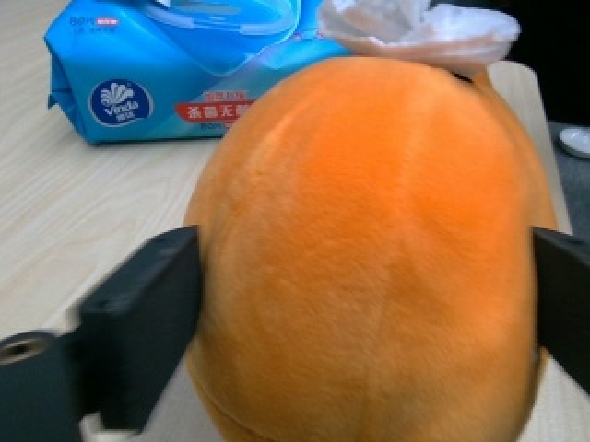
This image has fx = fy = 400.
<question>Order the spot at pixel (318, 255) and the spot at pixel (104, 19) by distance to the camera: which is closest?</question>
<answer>The spot at pixel (318, 255).</answer>
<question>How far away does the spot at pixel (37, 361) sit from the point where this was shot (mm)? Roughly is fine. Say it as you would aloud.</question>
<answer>Fifty-seven millimetres.</answer>
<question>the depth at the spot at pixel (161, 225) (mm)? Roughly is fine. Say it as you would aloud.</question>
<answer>Two hundred seventeen millimetres.</answer>
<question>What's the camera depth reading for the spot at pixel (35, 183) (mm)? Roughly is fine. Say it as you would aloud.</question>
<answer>Two hundred forty-four millimetres.</answer>
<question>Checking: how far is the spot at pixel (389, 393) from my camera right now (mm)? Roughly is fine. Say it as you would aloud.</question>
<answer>Sixty-nine millimetres.</answer>
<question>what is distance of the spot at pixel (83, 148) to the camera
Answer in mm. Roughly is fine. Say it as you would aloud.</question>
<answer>Two hundred sixty-nine millimetres.</answer>
